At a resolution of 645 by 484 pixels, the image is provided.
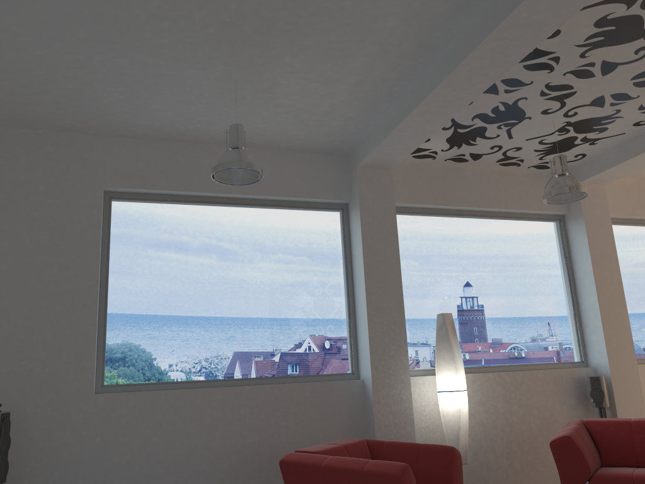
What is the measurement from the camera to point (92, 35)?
3693 mm

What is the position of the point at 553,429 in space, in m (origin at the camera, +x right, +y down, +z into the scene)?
(2.43, 1.97, 5.88)

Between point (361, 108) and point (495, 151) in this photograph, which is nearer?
point (361, 108)

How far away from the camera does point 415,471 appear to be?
13.9 feet

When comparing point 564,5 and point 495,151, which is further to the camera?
point 495,151

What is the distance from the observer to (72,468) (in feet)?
14.5

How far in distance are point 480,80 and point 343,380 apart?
2933 millimetres

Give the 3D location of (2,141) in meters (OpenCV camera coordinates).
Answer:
(-2.79, -0.87, 4.86)

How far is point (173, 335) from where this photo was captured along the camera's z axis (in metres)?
5.04

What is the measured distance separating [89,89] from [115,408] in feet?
8.48

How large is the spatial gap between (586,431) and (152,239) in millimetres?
4315

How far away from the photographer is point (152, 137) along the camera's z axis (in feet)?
17.2

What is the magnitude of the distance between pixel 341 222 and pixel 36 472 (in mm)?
3469

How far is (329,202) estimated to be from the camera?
581 centimetres

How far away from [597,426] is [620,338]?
156cm

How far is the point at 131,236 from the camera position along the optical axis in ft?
16.8

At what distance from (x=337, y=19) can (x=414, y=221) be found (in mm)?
2895

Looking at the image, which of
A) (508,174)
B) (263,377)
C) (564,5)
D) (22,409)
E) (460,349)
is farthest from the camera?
(508,174)

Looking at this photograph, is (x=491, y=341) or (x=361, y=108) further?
(x=491, y=341)

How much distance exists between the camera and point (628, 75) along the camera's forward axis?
15.0 feet

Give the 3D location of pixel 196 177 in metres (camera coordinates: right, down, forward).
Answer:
(-1.20, -0.62, 5.33)

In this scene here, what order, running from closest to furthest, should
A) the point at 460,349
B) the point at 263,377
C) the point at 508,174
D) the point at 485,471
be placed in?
the point at 263,377
the point at 485,471
the point at 460,349
the point at 508,174

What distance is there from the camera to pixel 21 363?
449 centimetres
